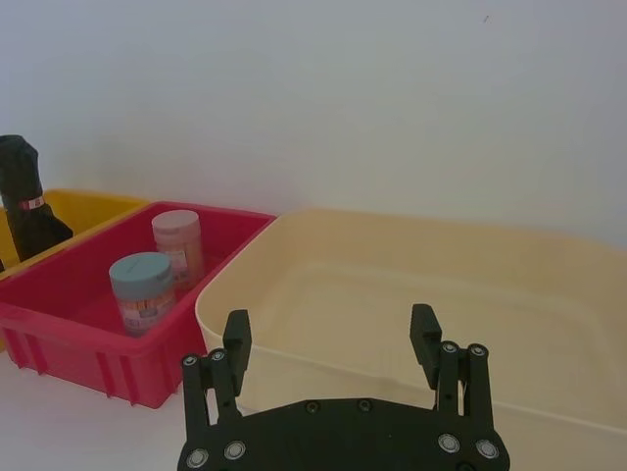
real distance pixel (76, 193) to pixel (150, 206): 13.8 centimeters
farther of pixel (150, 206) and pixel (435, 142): pixel (150, 206)
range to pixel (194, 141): 48.8 centimeters
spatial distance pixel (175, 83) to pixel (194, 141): 7.0 centimeters
